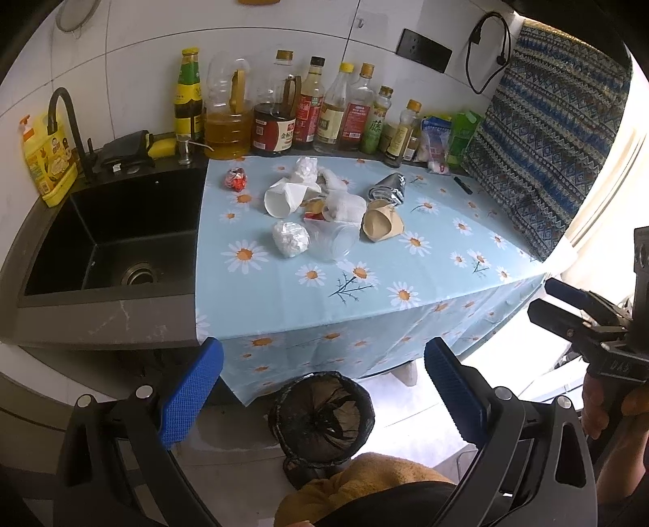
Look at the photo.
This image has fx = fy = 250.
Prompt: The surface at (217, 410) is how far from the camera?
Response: 87.3 cm

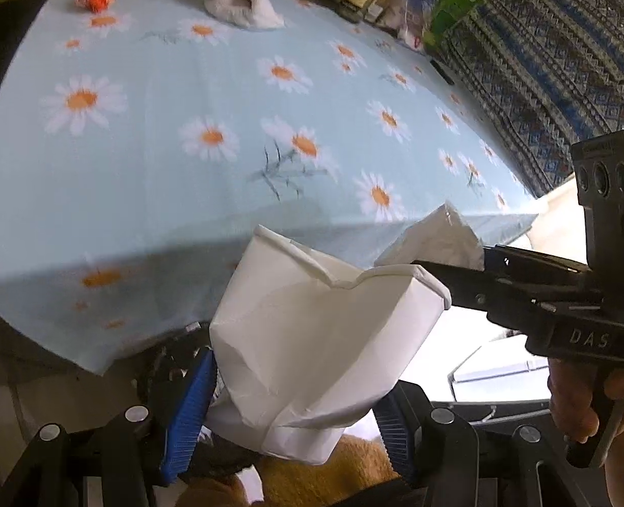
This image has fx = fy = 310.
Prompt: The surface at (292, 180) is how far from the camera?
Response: 21.7 cm

